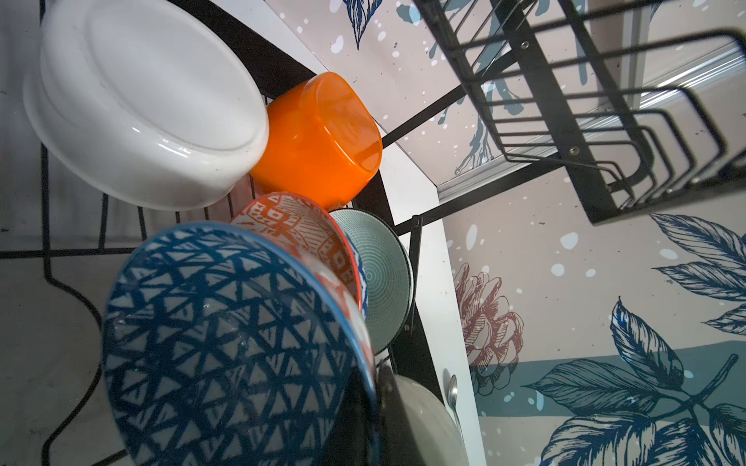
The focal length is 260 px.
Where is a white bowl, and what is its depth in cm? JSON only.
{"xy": [143, 102], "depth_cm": 12.3}
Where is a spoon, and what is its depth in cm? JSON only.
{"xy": [452, 393], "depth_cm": 40.7}
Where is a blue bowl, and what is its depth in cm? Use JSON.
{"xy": [231, 346], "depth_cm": 13.5}
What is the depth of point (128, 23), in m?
0.128
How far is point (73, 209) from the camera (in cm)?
14.7
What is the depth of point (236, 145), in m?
0.157
